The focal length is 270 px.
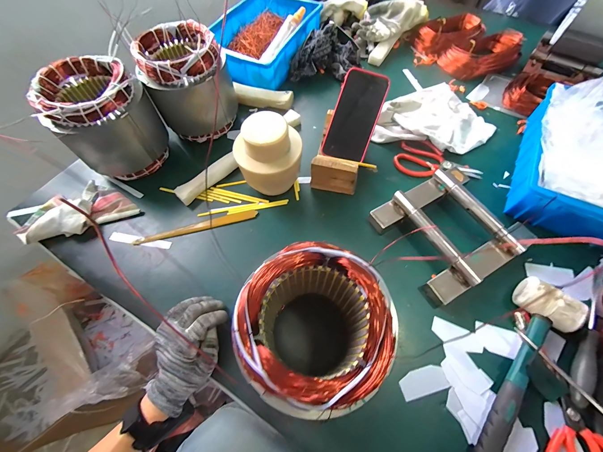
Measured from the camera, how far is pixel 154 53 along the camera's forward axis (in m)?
0.48

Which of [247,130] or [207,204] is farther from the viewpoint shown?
[207,204]

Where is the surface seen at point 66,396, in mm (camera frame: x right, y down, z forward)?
(-532, 387, 603)

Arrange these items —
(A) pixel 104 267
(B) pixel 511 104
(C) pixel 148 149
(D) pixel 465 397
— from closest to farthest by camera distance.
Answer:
(D) pixel 465 397 < (A) pixel 104 267 < (C) pixel 148 149 < (B) pixel 511 104

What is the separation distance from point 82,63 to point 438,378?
0.71m

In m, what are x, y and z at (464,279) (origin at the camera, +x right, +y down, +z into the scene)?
(0.239, 0.079, 0.392)

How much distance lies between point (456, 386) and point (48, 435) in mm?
811

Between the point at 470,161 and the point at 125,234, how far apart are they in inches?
25.56

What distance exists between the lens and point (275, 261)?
25.3cm

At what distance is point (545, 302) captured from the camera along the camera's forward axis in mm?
357

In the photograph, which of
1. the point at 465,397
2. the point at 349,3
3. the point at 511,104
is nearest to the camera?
the point at 465,397

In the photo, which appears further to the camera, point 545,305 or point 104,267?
point 104,267

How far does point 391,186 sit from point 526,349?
1.018 ft

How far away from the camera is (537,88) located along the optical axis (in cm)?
57.8

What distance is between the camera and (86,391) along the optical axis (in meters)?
0.60

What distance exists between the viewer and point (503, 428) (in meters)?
0.31

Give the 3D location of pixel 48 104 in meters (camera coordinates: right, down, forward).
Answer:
(-0.348, -0.167, 0.367)

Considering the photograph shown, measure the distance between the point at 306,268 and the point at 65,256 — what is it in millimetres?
424

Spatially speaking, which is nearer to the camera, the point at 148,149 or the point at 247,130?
the point at 247,130

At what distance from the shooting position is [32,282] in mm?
775

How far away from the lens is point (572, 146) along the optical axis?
1.344 feet

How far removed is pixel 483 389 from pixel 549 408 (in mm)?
76

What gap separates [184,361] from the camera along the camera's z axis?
1.096 ft
